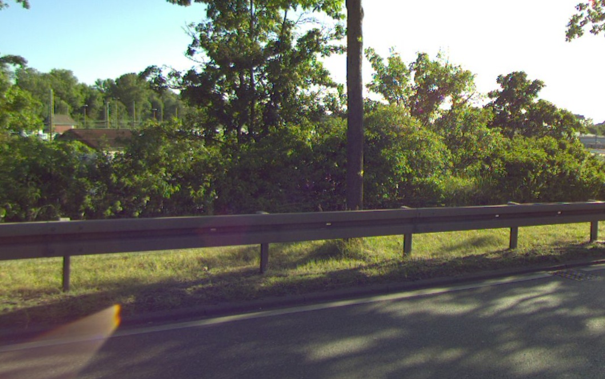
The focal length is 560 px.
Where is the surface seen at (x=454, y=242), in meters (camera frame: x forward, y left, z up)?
(8.40, -2.31, -0.76)

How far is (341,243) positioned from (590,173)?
11.1 meters

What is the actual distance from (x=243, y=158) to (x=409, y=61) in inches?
288

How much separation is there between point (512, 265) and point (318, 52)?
7.15m

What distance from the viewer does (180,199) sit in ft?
32.5

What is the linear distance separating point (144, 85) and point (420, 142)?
6.34 metres

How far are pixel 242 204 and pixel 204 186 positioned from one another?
30.0 inches

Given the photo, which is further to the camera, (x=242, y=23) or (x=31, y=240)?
(x=242, y=23)

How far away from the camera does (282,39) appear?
1246 cm

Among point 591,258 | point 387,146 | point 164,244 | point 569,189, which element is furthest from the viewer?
point 569,189

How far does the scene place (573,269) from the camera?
7.21m

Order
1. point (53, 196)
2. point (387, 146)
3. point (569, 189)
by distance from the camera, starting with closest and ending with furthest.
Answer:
point (53, 196) → point (387, 146) → point (569, 189)

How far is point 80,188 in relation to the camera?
9.32m

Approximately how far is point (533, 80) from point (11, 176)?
20.9m

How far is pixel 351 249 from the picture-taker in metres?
7.35

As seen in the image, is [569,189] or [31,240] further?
[569,189]

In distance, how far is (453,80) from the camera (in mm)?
15600

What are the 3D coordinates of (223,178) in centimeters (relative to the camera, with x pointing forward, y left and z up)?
(1029, 141, 21)

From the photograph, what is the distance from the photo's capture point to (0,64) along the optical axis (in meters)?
14.2

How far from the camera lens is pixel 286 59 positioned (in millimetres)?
12187

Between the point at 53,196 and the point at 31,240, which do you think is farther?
the point at 53,196

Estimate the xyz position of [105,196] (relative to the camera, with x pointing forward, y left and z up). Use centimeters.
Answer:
(928, 312, -10)

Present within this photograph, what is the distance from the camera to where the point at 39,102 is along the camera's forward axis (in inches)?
626
